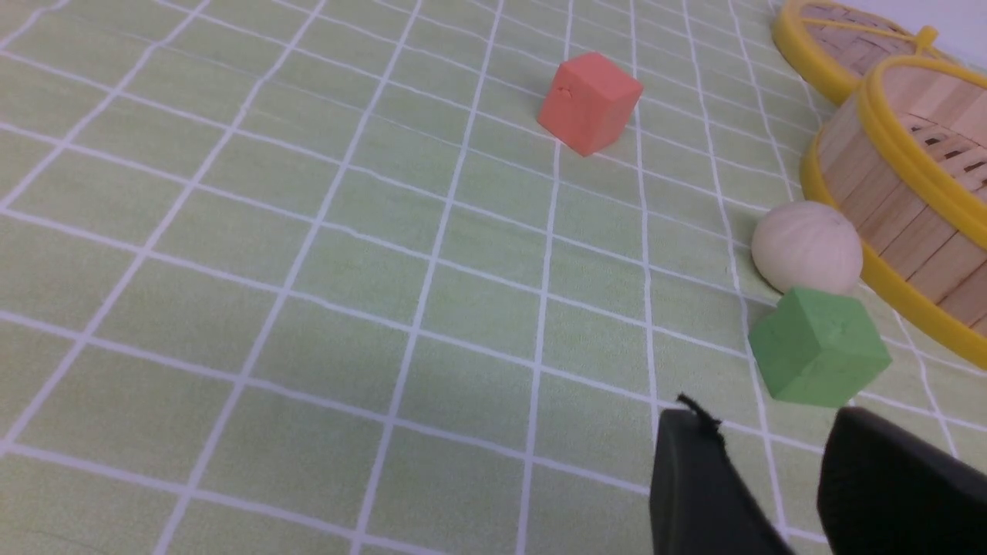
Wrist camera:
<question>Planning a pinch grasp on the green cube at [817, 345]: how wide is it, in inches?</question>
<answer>2.1</answer>
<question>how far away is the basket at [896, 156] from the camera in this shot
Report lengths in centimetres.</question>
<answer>35.3</answer>
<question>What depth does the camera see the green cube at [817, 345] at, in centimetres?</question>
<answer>26.9</answer>
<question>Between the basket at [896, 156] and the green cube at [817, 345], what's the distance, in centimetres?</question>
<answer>14.4</answer>
